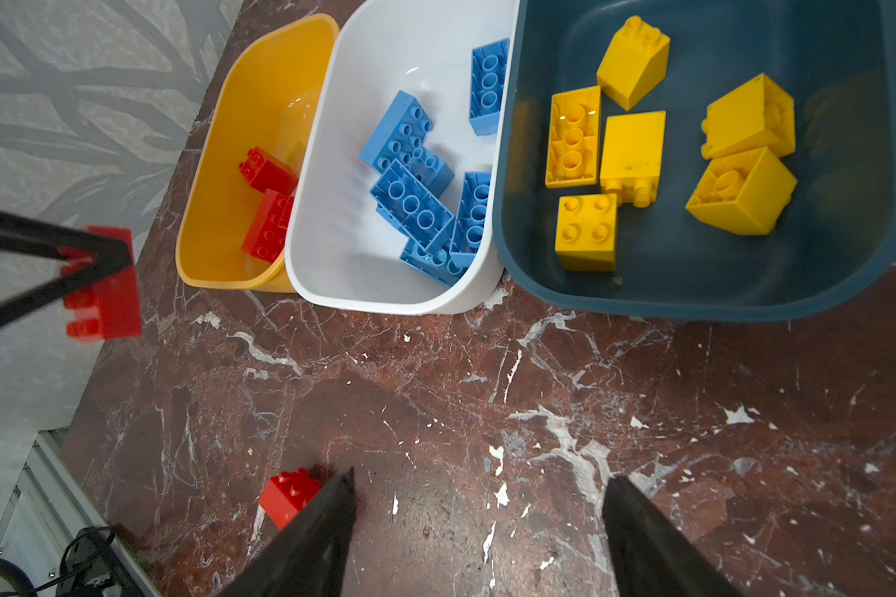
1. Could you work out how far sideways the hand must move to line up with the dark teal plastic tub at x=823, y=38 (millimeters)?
right by 182 mm
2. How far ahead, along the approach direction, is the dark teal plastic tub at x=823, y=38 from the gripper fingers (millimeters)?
roughly 149 mm
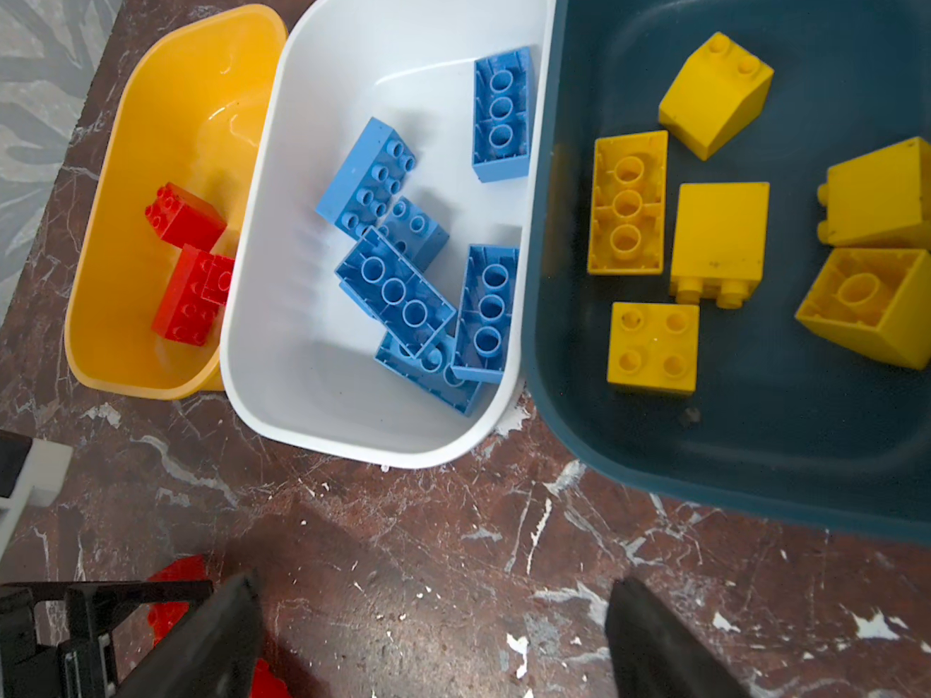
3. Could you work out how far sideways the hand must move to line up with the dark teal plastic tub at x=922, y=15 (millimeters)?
right by 216 mm
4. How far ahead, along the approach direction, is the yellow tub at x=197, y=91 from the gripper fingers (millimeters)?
roughly 365 mm
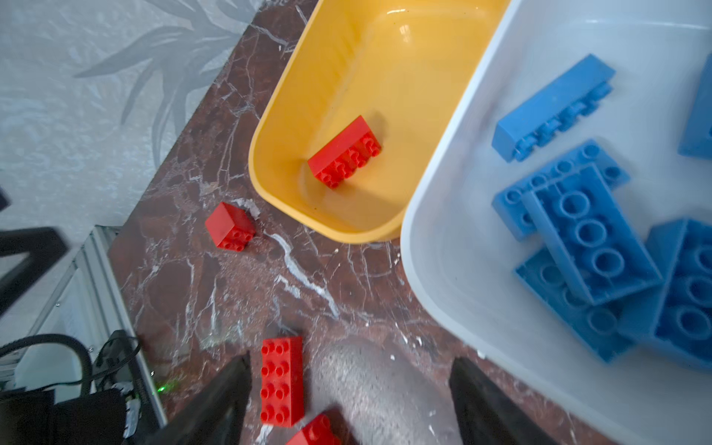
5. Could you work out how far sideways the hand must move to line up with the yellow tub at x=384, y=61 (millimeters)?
right by 43 mm
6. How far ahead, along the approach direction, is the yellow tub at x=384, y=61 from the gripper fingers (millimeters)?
roughly 243 mm
